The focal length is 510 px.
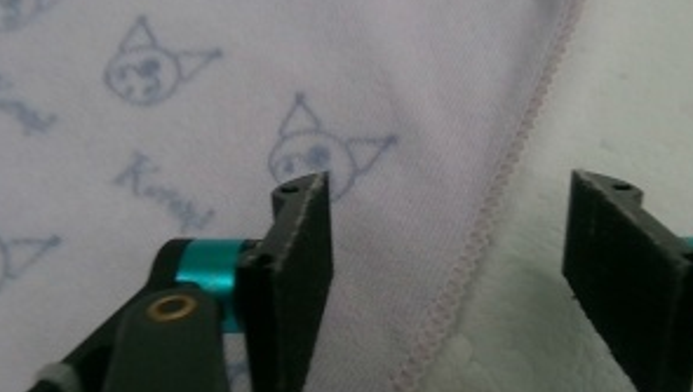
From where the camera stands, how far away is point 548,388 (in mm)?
97

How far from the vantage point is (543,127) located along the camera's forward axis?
0.120 metres

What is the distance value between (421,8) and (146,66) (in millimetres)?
76

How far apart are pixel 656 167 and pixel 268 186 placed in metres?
0.091

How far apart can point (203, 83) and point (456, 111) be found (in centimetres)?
6.6

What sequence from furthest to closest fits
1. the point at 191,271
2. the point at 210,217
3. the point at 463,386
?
the point at 210,217, the point at 463,386, the point at 191,271

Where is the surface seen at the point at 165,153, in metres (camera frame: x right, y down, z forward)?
(-0.044, -0.010, 0.130)

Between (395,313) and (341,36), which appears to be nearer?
(395,313)

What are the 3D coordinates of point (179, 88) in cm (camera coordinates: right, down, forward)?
(-4.3, -2.8, 13.8)

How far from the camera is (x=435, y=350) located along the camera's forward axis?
10.3cm

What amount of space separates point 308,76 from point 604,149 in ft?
0.249

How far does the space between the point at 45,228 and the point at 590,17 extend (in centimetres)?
14.7

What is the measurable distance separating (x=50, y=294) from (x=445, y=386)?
0.288ft

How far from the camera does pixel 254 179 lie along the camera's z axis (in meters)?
0.124

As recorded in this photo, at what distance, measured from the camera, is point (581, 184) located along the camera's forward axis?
0.275 feet

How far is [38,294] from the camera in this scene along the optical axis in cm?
11.9

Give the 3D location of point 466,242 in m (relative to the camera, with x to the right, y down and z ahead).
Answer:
(0.027, 0.010, 0.111)

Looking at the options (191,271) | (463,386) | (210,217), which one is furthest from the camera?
(210,217)

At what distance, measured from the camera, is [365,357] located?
0.104 m

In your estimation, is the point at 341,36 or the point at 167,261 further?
the point at 341,36

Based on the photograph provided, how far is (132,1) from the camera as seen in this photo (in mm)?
153

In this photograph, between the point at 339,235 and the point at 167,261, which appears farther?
the point at 339,235

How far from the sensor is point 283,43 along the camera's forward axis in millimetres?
140
